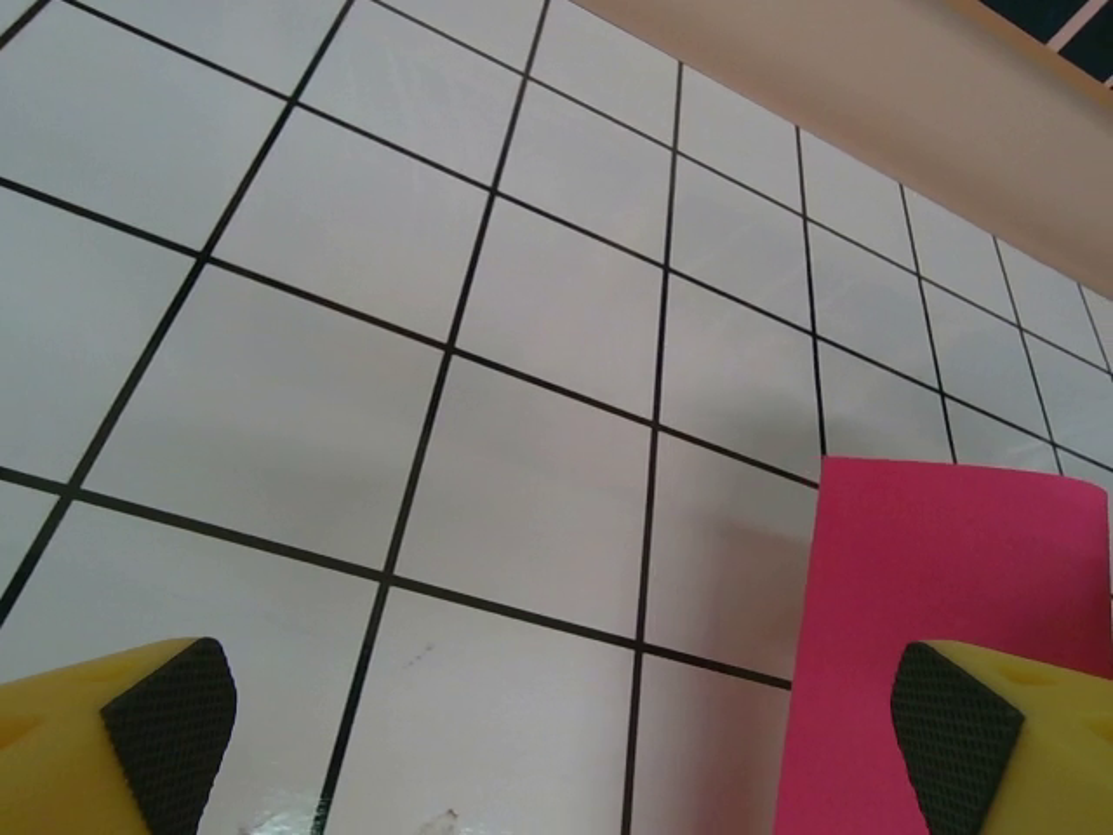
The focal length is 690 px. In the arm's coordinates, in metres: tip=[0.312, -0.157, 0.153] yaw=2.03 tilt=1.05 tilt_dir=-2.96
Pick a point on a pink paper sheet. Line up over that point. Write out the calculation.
Pink paper sheet: pixel (992, 557)
Where the gripper would land: (354, 751)
Error right in the picture ≈ 0.174 m
Error up in the picture ≈ 0.056 m
Picture right, in the arm's axes = (cos(yaw), sin(yaw)) = (cos(2.03), sin(2.03)) = (-0.443, 0.896)
Picture up, in the arm's axes = (-sin(yaw), cos(yaw)) = (-0.896, -0.443)
Move = error right × picture right + error up × picture up = 0.174 × (-0.443, 0.896) + 0.056 × (-0.896, -0.443) = (-0.127, 0.131) m
Goal = tip + move = (0.312, -0.157) + (-0.127, 0.131) = (0.185, -0.026) m
Length of the move = √((-0.127)² + 0.131²) = 0.182 m
Already lined up (within 0.02 m)? 0.182 ≥ 0.02, so no
